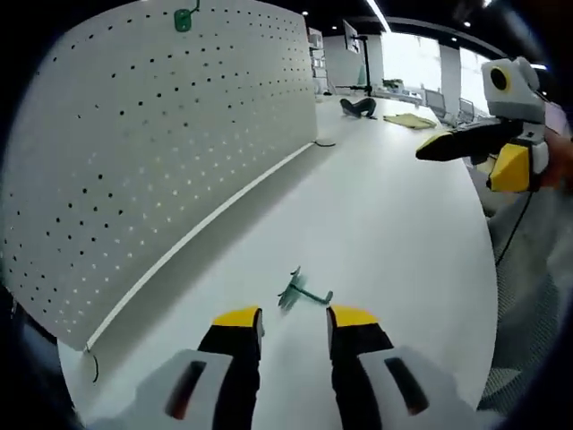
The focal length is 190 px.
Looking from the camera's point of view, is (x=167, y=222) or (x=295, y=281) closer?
(x=295, y=281)

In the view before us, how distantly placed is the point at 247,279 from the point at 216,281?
39 mm

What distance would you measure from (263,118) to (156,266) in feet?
0.994

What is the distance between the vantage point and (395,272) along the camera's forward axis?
17.4cm

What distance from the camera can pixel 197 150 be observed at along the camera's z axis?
0.226 m

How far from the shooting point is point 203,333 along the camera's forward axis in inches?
5.91

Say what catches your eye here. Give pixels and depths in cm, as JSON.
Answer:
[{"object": "white table", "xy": [386, 233], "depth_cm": 21.7}, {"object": "white pegboard mounting plate", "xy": [162, 143], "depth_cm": 17.9}, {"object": "green hook assembly", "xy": [305, 294], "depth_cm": 17.0}]

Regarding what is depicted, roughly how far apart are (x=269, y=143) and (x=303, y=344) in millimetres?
332

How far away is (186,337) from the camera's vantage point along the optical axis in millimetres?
146

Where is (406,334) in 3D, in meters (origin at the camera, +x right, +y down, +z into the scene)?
(0.104, 0.104, 0.124)

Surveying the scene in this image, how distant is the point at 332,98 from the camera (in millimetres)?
1289

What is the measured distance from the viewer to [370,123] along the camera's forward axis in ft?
2.041

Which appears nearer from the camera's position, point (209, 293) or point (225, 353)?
point (225, 353)

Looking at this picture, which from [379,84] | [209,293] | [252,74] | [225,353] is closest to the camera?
[225,353]

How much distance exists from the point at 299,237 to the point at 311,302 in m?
0.087

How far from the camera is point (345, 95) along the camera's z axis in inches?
61.25

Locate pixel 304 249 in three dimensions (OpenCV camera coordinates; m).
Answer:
(0.016, 0.035, 0.218)

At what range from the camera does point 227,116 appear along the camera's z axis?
0.245 m
